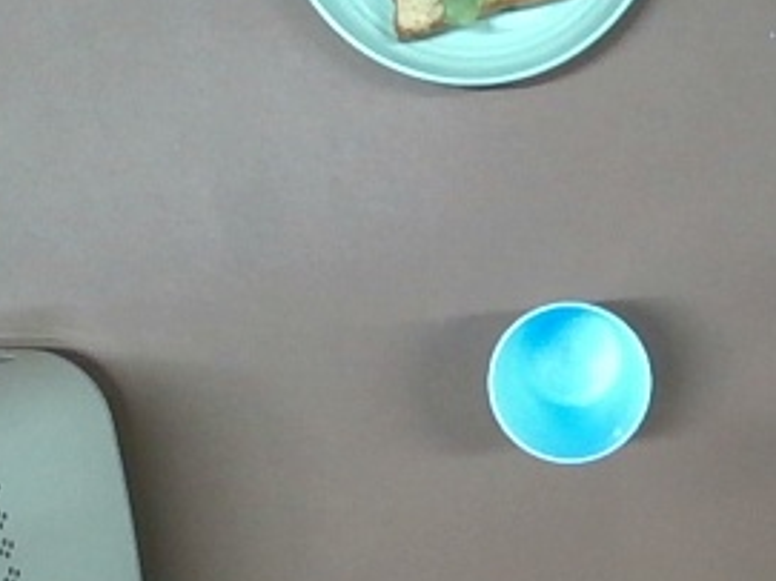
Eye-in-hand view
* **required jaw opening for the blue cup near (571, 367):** 8.3 centimetres
